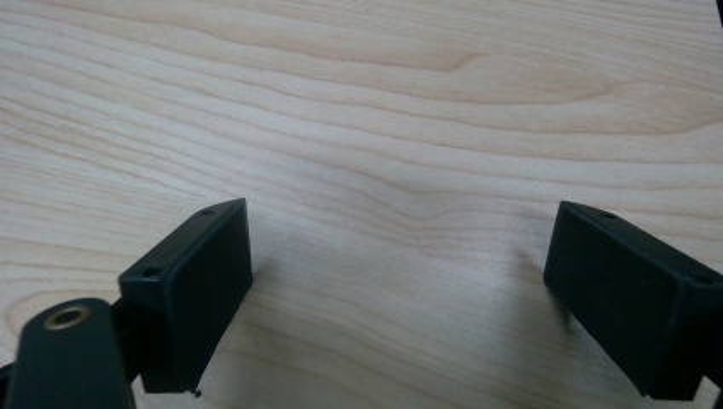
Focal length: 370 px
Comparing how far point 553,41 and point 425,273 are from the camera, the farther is point 553,41.
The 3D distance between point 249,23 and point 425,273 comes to 12.2 centimeters.
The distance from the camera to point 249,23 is 15.0 centimeters.
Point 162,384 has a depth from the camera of 6.3 centimeters.
